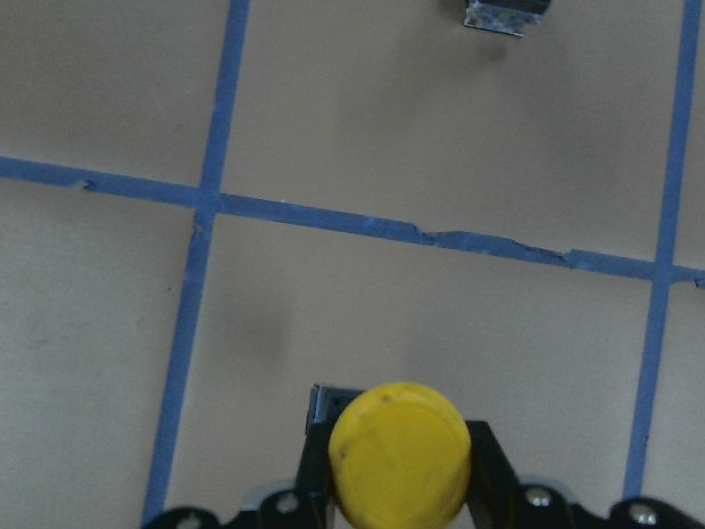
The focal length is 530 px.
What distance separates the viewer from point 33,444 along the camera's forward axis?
0.254 metres

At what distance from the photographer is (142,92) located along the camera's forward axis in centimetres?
26.0

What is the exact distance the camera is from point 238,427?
0.261 meters

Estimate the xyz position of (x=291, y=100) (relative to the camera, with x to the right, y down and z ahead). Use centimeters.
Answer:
(-3.0, -8.2, 26.4)

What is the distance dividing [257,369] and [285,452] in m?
0.043

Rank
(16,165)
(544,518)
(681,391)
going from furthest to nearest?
(681,391)
(16,165)
(544,518)

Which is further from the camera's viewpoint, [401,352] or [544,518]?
[401,352]

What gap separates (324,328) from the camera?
0.264m

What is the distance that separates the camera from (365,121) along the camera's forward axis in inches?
10.50

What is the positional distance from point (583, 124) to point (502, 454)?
0.202m

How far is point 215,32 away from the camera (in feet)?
0.860

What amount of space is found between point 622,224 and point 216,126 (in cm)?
21.4

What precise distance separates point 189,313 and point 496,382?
15.8cm

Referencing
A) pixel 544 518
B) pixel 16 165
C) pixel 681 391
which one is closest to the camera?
pixel 544 518

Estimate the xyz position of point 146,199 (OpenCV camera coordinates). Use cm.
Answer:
(-10.1, -3.2, 25.9)

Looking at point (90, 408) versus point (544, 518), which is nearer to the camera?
point (544, 518)

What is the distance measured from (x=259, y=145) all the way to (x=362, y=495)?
183mm

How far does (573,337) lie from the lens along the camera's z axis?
0.894 feet

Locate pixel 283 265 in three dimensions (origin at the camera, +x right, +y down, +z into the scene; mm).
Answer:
(-34, 1, 263)

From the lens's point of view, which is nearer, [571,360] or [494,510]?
[494,510]

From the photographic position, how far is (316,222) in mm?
265

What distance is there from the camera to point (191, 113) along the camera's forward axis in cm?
26.1

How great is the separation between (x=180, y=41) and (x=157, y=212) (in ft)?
0.279
